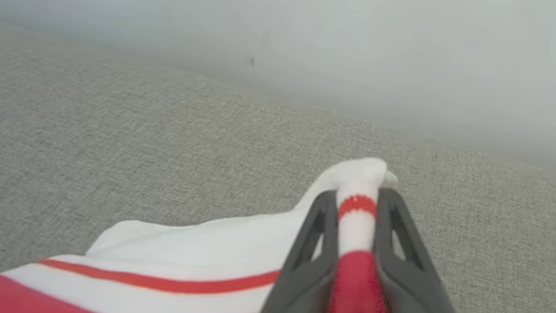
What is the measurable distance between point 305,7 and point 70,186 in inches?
10.04

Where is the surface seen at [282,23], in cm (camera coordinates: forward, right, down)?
(43.1, 0.6, -12.2)

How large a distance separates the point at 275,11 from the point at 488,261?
1.013 ft

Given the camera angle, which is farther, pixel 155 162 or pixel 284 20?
pixel 284 20

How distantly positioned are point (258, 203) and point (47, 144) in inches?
4.85

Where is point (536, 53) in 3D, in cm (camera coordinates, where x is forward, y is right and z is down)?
(34.7, 21.4, -8.8)

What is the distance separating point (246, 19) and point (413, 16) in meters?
0.157

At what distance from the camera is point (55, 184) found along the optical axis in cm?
24.7

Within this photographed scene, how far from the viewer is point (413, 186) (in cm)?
23.8

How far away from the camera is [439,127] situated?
0.428 m

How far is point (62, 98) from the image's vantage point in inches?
12.06

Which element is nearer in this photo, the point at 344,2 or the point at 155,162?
the point at 155,162

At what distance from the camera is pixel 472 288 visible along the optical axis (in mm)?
186

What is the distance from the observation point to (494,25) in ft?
1.145

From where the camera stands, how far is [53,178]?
0.251 metres

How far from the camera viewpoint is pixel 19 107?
0.978 ft

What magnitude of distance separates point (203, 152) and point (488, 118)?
276 mm

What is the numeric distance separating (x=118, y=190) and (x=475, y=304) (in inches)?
7.11

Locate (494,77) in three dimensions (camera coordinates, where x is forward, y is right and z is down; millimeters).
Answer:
(375, 191, -72)

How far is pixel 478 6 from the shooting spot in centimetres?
34.6
